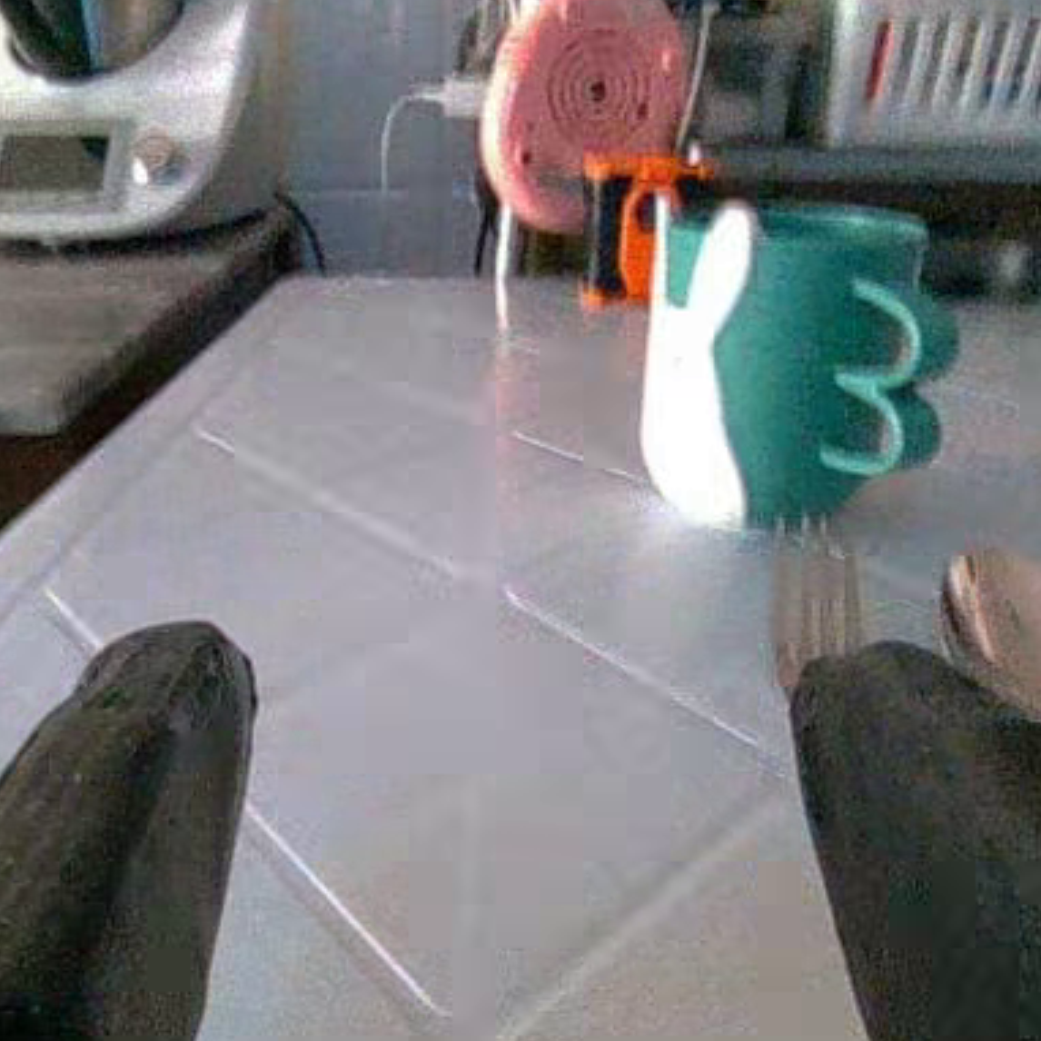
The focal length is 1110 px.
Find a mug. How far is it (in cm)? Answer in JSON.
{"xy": [780, 361], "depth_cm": 32.5}
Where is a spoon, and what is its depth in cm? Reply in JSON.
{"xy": [1028, 630], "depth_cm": 27.0}
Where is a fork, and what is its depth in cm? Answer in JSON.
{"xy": [813, 609], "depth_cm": 31.3}
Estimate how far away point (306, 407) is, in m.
0.507
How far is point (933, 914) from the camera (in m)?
0.076
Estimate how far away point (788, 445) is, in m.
0.336
